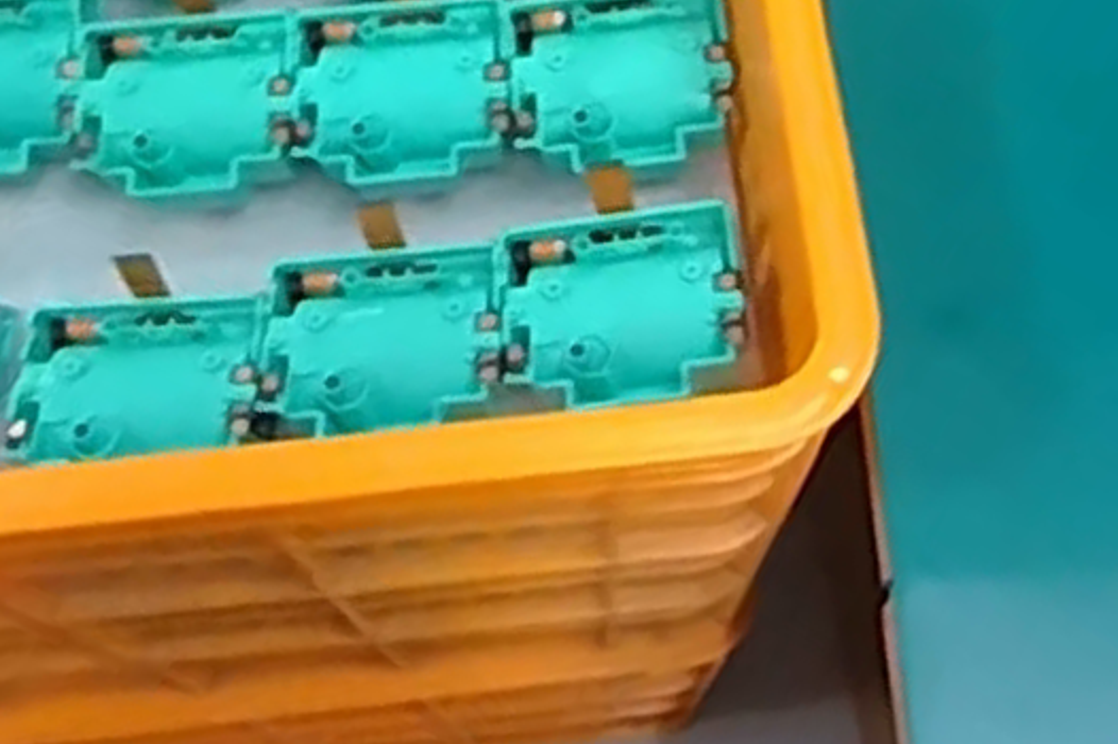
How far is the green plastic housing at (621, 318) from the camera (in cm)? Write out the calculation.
Opposite edges: (500, 305), (743, 305)
True span ≈ 7.6 cm
Apparent span = 743 - 500 = 243 px
Focal length ≈ 1530 px
Depth = focal length * true span / apparent span = 1530 * 7.6 / 243 = 47.9 cm
